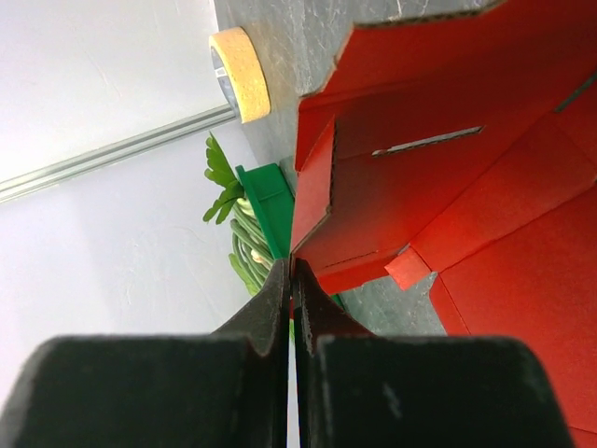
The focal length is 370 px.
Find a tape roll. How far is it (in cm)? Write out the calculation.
Location: (237, 65)
Opposite edges: (224, 30), (254, 118)
Size in the image = √((254 − 224)² + (118 − 30)²) = 93 px
Physical size ≈ 10.3 cm
Depth = focal length × physical size ÷ size in the image = 370 × 10.3 ÷ 93 = 41.0 cm
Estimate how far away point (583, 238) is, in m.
0.114
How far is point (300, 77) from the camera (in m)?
0.305
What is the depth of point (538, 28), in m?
0.074
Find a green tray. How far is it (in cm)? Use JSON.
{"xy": [270, 196], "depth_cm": 52.5}
